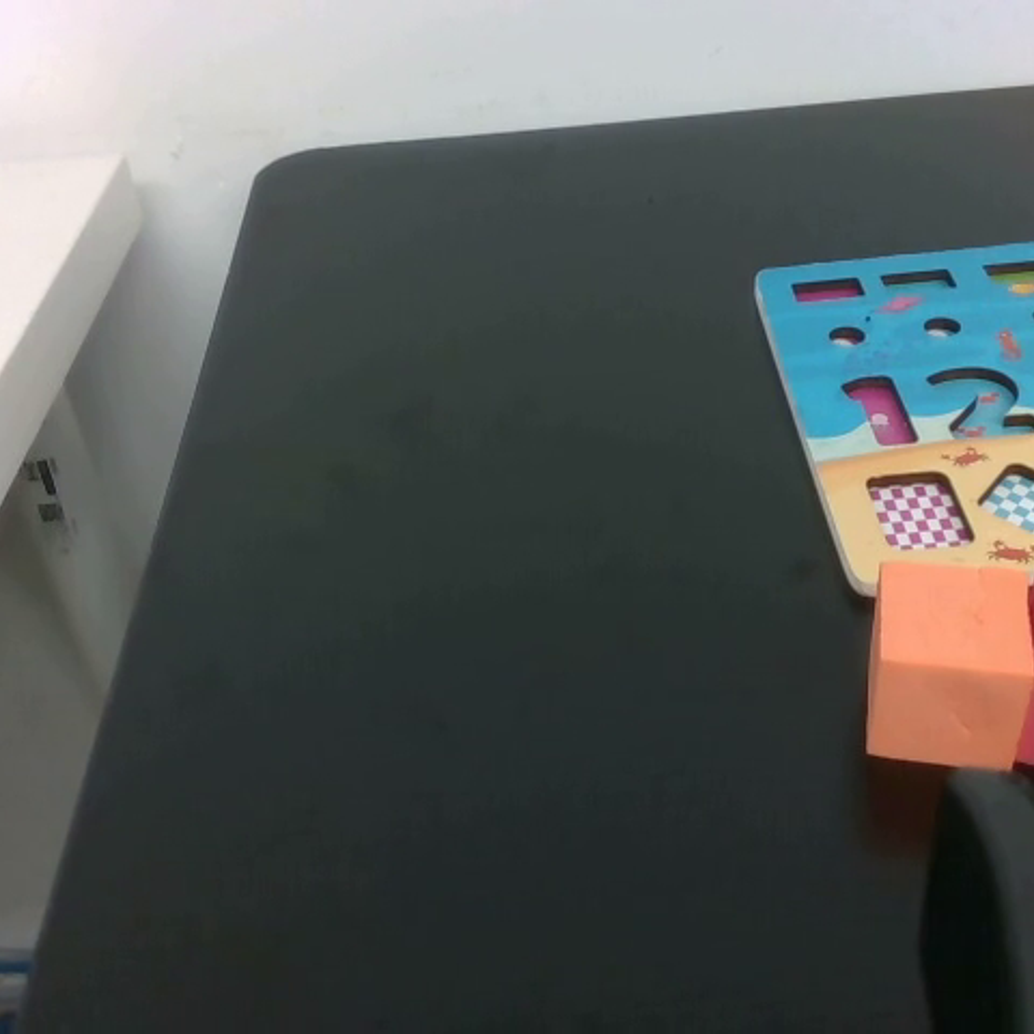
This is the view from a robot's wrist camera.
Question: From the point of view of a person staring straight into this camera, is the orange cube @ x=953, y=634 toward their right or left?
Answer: Left.

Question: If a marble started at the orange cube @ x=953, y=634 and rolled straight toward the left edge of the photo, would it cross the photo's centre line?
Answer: Yes.

